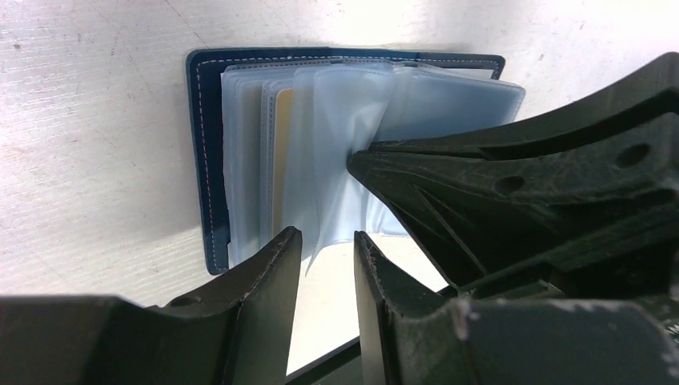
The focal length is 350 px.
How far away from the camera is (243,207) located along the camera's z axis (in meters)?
0.151

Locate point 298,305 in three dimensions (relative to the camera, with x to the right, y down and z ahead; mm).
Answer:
(-26, 70, 225)

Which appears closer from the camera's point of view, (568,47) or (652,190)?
(652,190)

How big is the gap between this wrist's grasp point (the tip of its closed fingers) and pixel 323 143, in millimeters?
40

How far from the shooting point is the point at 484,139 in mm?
135

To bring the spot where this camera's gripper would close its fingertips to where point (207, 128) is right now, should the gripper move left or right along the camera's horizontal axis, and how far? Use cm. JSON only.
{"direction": "left", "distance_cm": 4.5}

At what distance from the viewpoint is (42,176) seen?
11.4 centimetres

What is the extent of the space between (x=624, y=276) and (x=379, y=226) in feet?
0.406

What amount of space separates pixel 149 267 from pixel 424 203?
0.124 meters

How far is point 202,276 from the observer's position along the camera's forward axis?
0.171 m

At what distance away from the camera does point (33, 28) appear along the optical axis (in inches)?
3.73

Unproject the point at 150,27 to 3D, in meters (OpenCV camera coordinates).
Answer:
(-0.059, -0.053, 0.108)

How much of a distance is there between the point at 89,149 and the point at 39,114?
16 millimetres

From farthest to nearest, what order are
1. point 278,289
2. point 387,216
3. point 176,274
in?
point 387,216, point 176,274, point 278,289

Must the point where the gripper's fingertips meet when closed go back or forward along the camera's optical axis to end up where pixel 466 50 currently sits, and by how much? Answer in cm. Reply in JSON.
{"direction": "forward", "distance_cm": 3.6}

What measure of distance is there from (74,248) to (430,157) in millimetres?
144

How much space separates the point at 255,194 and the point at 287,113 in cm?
3.9

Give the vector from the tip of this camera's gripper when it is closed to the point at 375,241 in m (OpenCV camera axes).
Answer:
(0.031, 0.013, 0.085)

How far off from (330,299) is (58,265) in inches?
6.17

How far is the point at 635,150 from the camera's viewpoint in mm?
88

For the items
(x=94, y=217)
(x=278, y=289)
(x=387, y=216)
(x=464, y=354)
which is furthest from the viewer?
(x=387, y=216)

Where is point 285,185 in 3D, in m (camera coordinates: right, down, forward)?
(-0.023, -0.005, 0.151)

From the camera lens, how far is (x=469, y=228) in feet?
0.448

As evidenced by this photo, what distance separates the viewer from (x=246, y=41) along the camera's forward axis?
0.411 ft

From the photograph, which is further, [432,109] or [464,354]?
[432,109]

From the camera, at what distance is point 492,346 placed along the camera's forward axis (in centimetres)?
3.0

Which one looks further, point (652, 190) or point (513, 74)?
point (513, 74)
